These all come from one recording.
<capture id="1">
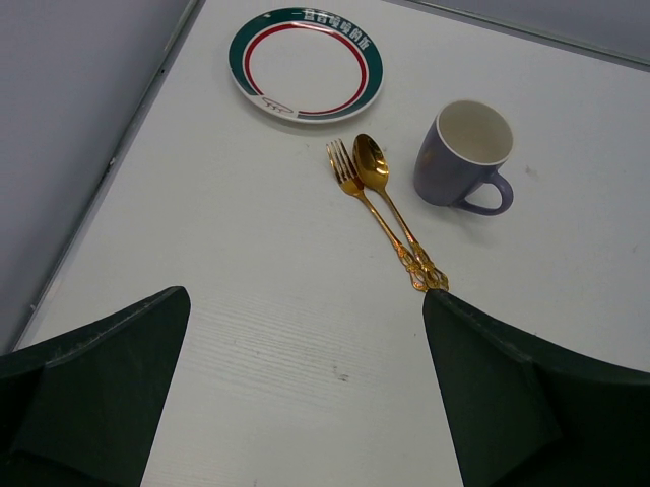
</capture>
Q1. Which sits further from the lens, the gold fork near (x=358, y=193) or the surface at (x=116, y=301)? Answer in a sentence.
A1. Seen from the camera, of the surface at (x=116, y=301) and the gold fork near (x=358, y=193) the further one is the gold fork near (x=358, y=193).

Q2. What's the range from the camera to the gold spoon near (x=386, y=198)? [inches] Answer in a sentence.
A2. By my estimate, the gold spoon near (x=386, y=198) is 17.9 inches from the camera.

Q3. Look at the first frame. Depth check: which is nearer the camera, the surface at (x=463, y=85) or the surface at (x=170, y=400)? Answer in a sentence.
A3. The surface at (x=463, y=85) and the surface at (x=170, y=400) differ in depth, and the closer of them is the surface at (x=170, y=400).

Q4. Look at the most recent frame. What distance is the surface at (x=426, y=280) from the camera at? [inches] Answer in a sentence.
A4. By my estimate, the surface at (x=426, y=280) is 16.7 inches from the camera.

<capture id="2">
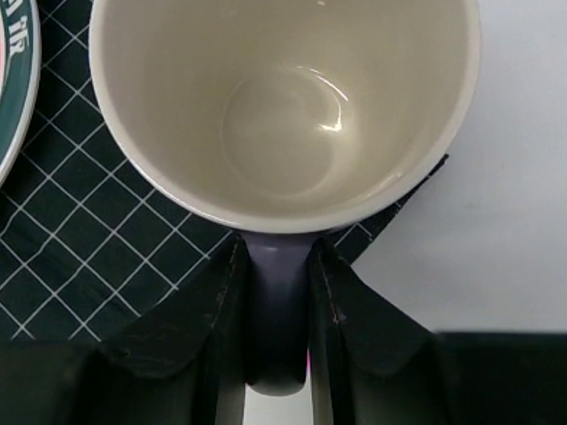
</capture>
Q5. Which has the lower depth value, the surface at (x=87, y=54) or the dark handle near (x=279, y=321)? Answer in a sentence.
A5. Comparing the surface at (x=87, y=54) and the dark handle near (x=279, y=321), the smaller distance from the camera belongs to the dark handle near (x=279, y=321).

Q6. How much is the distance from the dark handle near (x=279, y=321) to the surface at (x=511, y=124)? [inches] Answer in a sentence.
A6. distance from the dark handle near (x=279, y=321) to the surface at (x=511, y=124) is roughly 6.3 inches

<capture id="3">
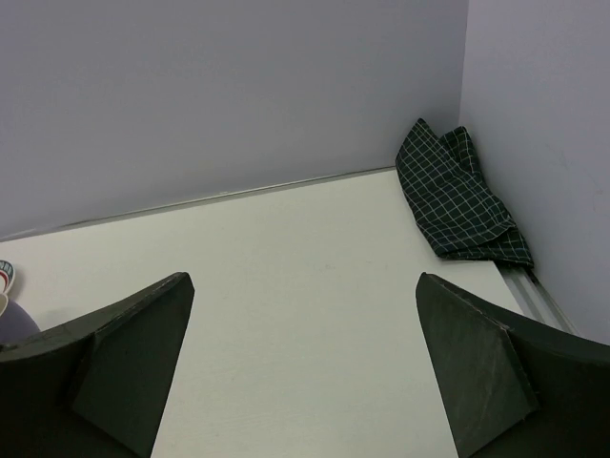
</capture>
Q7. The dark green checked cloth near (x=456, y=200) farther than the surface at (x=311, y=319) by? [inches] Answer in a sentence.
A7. Measured from the camera, the dark green checked cloth near (x=456, y=200) sits behind the surface at (x=311, y=319) by 3.4 inches.

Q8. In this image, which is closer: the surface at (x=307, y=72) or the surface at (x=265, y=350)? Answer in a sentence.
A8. Between the surface at (x=307, y=72) and the surface at (x=265, y=350), the one that comes first in depth is the surface at (x=265, y=350).

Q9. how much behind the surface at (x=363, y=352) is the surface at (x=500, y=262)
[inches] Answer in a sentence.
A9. With the surface at (x=363, y=352) set to zero depth, the surface at (x=500, y=262) sits at 3.0 inches.

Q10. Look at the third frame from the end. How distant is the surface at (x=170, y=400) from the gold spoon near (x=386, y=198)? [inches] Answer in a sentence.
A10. The segment joining the gold spoon near (x=386, y=198) and the surface at (x=170, y=400) has a length of 11.9 inches.

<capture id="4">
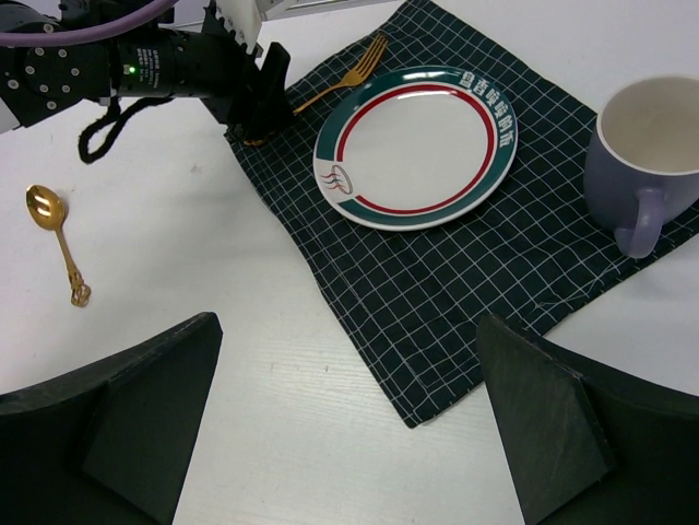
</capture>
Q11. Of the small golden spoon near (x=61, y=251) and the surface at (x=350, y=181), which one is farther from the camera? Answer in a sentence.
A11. Checking the surface at (x=350, y=181) against the small golden spoon near (x=61, y=251), the farther from the camera turns out to be the small golden spoon near (x=61, y=251).

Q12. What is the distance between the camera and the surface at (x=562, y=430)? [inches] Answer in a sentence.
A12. The z-distance from the camera to the surface at (x=562, y=430) is 3.5 inches.

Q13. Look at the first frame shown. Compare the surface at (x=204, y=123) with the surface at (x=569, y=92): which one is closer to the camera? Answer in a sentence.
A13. From the camera's viewpoint, the closer of the surface at (x=204, y=123) and the surface at (x=569, y=92) is the surface at (x=204, y=123).

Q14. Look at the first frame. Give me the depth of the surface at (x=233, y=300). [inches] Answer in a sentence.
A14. Relative to the camera, the surface at (x=233, y=300) sits at a depth of 15.5 inches.

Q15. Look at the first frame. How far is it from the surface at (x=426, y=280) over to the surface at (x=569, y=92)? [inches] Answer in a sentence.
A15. The vector from the surface at (x=426, y=280) to the surface at (x=569, y=92) has a length of 15.3 inches.

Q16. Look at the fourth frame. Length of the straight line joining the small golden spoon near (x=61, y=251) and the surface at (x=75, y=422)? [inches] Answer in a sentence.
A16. Going straight from the small golden spoon near (x=61, y=251) to the surface at (x=75, y=422) covers 21.7 inches.

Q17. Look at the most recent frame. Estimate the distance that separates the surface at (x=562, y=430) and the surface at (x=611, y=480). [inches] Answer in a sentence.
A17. The direct distance between the surface at (x=562, y=430) and the surface at (x=611, y=480) works out to 0.7 inches.

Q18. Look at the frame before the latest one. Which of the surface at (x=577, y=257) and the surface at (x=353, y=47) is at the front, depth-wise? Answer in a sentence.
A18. When the surface at (x=577, y=257) and the surface at (x=353, y=47) are compared by distance to the camera, the closer is the surface at (x=577, y=257).

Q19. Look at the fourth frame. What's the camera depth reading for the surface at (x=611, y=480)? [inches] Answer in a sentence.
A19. The depth at the surface at (x=611, y=480) is 2.8 inches.

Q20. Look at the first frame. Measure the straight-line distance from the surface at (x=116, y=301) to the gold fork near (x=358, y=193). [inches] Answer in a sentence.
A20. The distance of the surface at (x=116, y=301) from the gold fork near (x=358, y=193) is about 10.8 inches.

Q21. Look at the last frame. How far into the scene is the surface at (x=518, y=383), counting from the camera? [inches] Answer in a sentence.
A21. The estimated depth of the surface at (x=518, y=383) from the camera is 4.4 inches.

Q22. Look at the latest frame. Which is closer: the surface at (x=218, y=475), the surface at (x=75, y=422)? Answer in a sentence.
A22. When the surface at (x=218, y=475) and the surface at (x=75, y=422) are compared by distance to the camera, the closer is the surface at (x=75, y=422).

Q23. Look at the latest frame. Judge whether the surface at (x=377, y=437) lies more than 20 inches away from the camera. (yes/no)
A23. no

